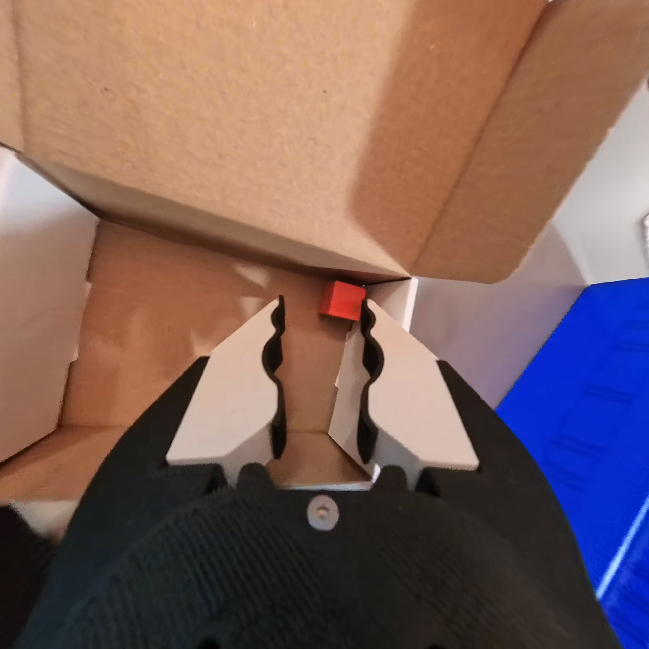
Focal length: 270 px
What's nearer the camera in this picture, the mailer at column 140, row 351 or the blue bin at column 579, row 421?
The mailer
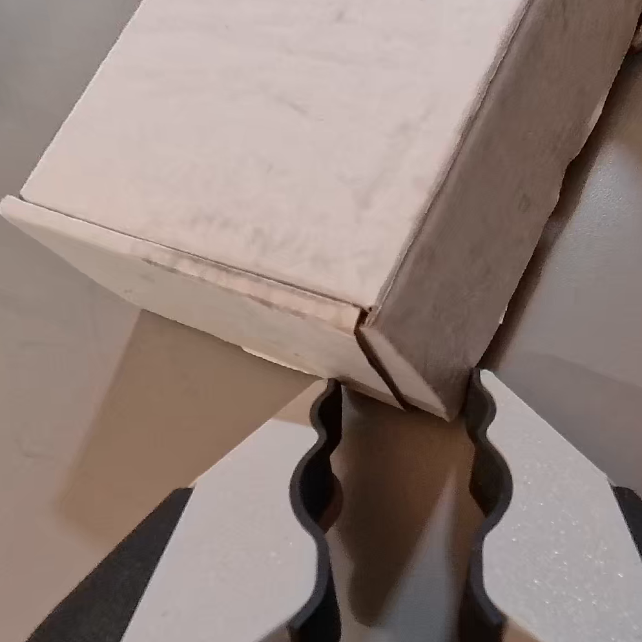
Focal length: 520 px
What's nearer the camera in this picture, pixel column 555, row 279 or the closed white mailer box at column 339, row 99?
The closed white mailer box at column 339, row 99
